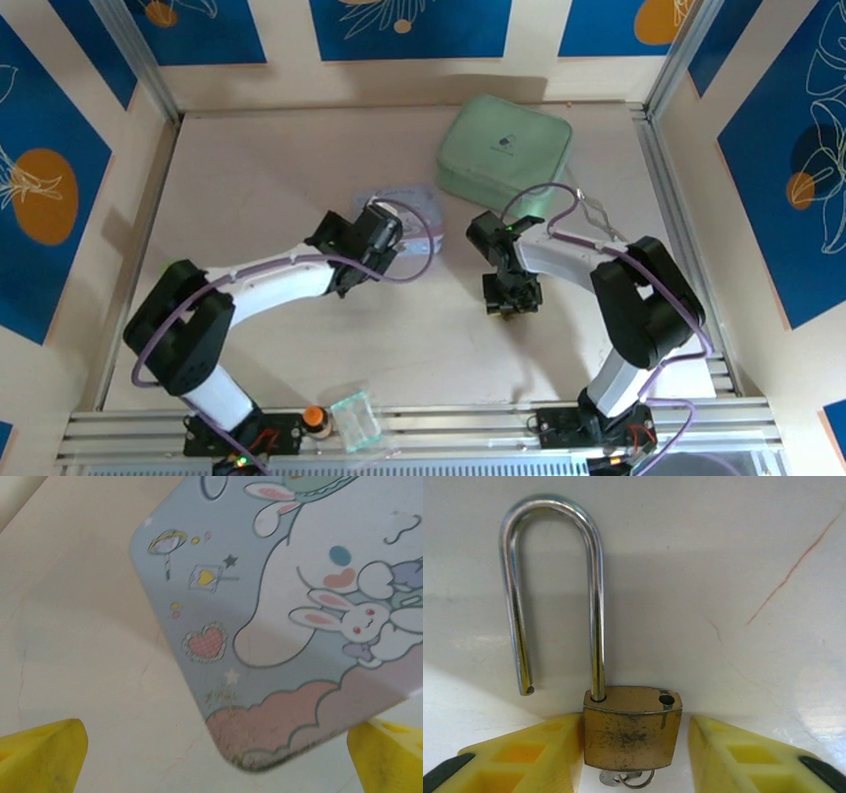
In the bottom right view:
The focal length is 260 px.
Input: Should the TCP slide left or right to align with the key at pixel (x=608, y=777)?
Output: left
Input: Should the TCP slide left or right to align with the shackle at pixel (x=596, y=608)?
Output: left
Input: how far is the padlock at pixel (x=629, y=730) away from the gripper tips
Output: 0.5 inches
